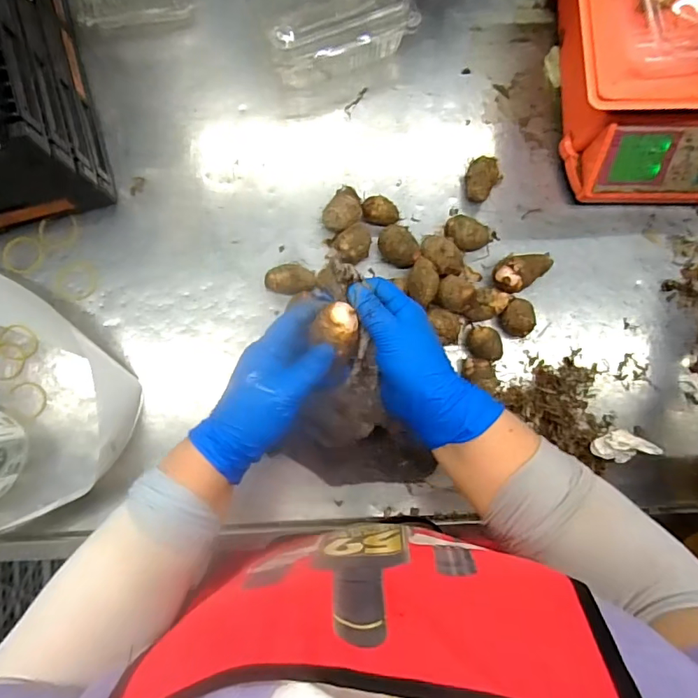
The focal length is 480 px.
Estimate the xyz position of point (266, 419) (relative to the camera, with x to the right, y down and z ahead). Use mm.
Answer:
(-61, 52, 355)

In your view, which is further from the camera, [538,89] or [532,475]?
[538,89]

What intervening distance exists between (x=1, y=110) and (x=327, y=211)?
0.299m

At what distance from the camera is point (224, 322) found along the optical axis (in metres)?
0.548

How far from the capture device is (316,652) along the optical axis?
0.678 feet

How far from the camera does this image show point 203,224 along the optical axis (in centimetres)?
56.0

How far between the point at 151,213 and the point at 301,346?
309mm

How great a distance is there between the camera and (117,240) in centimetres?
55.8

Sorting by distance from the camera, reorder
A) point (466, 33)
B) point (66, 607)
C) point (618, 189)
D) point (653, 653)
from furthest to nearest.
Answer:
point (466, 33) → point (618, 189) → point (66, 607) → point (653, 653)

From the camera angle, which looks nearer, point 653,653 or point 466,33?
point 653,653

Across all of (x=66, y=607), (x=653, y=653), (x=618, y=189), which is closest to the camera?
(x=653, y=653)

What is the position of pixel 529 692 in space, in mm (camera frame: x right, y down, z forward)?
(72, 136, 191)

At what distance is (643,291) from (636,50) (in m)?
0.252

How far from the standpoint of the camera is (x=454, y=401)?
1.187ft

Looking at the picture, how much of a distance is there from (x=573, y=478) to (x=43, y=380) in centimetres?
54.4

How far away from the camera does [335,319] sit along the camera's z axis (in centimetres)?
36.5

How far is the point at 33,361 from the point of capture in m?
0.543

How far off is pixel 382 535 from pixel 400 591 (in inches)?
3.73

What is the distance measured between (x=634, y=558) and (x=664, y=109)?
0.419 meters

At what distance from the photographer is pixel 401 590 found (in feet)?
0.790

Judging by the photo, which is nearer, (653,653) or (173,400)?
(653,653)

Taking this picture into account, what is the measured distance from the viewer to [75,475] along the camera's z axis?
20.59 inches

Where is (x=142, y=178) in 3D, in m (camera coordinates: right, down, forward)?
(-0.242, -0.199, 0.565)
